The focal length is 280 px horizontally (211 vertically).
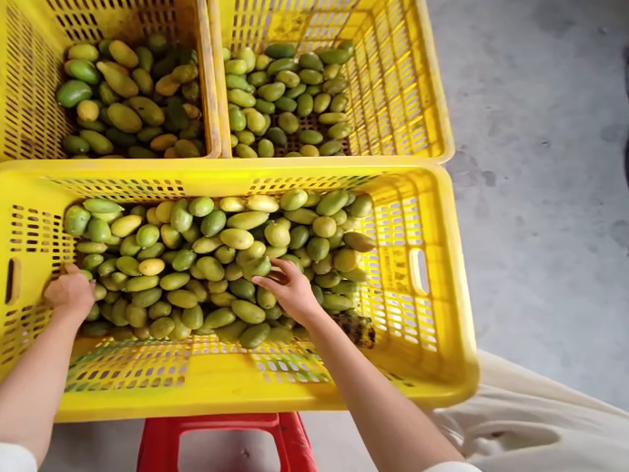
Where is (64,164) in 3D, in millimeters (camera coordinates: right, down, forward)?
(-308, -123, 275)

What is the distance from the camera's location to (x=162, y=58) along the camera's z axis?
54.7cm

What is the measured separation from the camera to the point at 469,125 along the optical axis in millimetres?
917

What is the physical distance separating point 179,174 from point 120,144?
0.339 meters

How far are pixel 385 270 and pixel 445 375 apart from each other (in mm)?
197

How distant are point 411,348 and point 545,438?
205 millimetres

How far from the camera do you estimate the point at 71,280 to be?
0.363 m

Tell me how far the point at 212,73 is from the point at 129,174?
242 mm

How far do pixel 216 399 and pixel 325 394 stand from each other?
13.1 cm

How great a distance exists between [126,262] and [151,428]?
0.418m

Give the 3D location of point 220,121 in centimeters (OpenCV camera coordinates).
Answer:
(-13.5, -22.8, 39.8)

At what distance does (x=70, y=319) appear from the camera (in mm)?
294

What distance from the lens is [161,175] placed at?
0.350 m

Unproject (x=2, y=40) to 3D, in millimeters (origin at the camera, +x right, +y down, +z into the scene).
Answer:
(-473, -414, 304)

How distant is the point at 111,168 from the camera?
1.021 ft

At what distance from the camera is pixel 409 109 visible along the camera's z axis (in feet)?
1.863

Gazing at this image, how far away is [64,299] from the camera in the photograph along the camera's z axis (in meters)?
0.337

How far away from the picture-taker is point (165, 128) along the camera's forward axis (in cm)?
56.8
